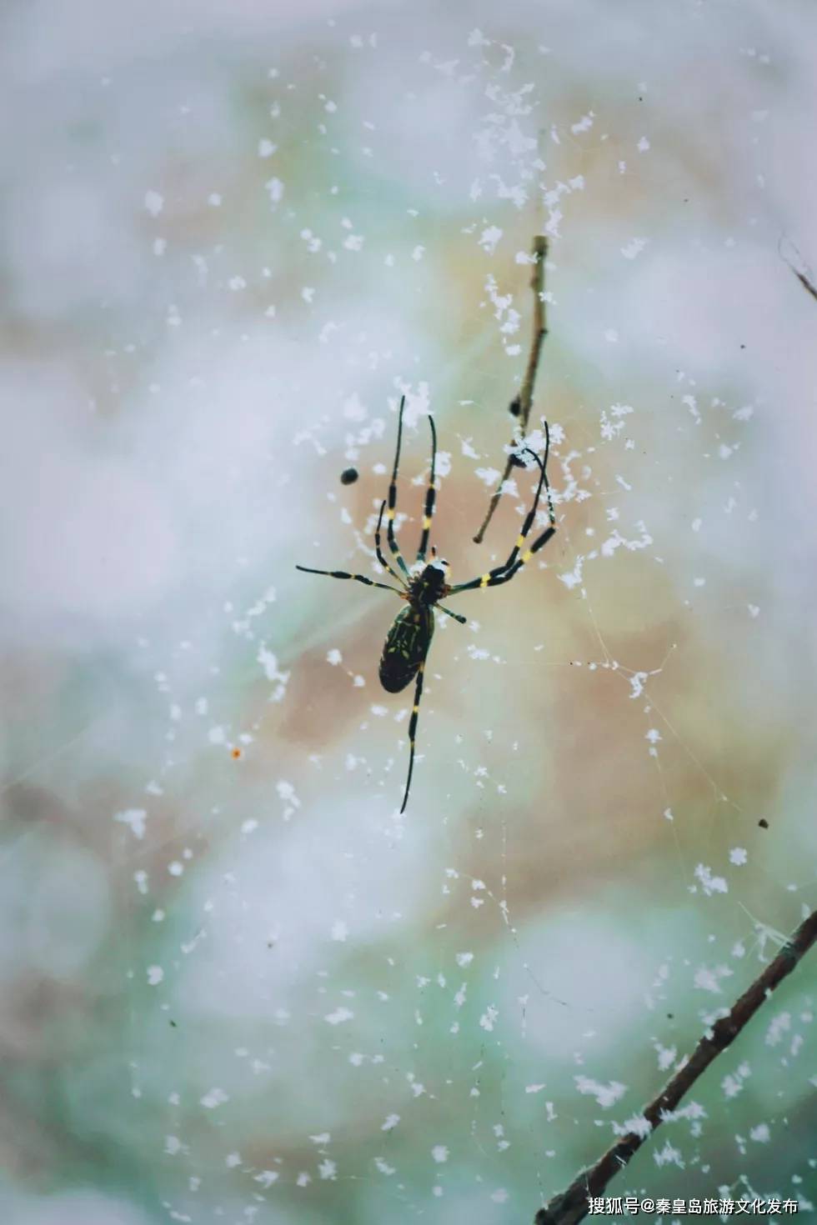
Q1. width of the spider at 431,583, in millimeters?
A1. About 30 mm

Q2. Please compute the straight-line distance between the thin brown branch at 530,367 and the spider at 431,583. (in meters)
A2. About 0.035 m

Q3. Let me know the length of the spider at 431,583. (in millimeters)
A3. About 58 mm

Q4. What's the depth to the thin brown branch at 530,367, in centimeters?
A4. About 16.4 cm

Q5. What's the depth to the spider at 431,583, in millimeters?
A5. About 161 mm

